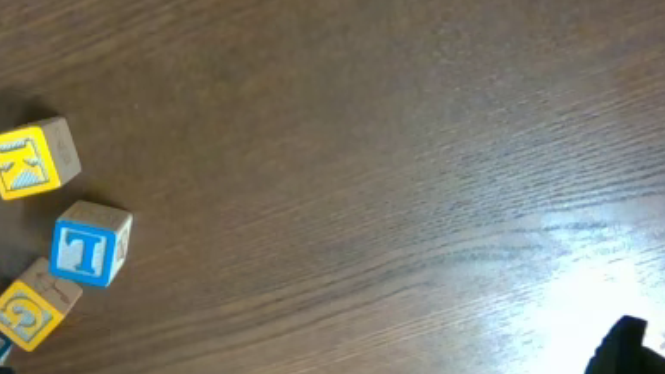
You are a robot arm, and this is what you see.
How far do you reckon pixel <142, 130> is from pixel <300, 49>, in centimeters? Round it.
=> 9 centimeters.
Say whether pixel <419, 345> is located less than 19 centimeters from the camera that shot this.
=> No.
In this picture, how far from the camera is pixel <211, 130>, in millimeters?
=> 282 millimeters.
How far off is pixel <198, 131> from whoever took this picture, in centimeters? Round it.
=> 28 centimeters.
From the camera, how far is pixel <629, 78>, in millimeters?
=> 297 millimeters.
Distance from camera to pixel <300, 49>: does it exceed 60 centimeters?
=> No.
